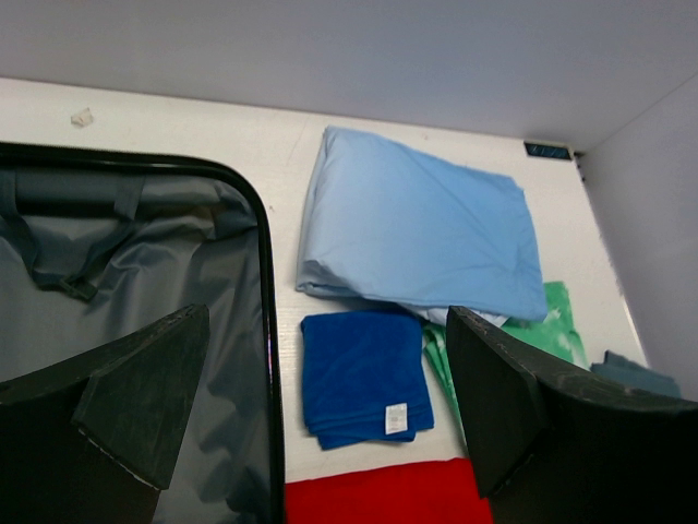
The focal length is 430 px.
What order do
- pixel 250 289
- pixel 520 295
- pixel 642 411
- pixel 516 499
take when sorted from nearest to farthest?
pixel 642 411 < pixel 516 499 < pixel 250 289 < pixel 520 295

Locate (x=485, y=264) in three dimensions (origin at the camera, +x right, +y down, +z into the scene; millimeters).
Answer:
(193, -2, 568)

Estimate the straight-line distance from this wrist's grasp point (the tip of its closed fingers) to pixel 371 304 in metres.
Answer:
0.42

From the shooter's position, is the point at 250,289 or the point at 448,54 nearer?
the point at 250,289

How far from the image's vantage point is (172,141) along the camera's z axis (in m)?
0.57

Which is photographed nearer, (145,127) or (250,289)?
(250,289)

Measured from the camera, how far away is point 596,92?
27.01 inches

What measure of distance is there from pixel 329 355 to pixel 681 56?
67.8 centimetres

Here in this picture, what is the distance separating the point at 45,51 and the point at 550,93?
0.71m

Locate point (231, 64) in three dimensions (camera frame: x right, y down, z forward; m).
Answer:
(-0.142, -0.263, 0.556)

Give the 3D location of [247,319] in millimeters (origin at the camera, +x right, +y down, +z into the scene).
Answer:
(-94, 54, 432)

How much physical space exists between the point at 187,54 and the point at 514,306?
522mm

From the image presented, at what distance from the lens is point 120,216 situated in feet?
1.49

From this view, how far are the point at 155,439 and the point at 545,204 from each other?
2.528 feet

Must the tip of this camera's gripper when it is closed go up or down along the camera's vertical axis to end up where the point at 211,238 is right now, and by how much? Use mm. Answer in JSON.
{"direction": "up", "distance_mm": 49}

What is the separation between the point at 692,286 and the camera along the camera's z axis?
26.55 inches

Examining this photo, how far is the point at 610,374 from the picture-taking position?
637 mm

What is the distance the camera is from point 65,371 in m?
0.09

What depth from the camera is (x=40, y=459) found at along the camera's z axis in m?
0.07

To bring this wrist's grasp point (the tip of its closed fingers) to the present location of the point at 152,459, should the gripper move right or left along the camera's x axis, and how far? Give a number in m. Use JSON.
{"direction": "left", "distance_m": 0.042}

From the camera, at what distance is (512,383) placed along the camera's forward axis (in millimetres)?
90

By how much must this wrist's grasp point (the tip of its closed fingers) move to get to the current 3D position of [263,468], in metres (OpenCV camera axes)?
(-0.062, 0.161, 0.224)

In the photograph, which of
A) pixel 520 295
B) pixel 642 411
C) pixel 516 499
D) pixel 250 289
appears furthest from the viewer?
pixel 520 295

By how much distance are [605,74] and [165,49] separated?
2.088ft

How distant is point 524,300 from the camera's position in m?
0.56

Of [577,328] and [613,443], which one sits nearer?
[613,443]

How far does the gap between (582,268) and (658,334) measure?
0.17m
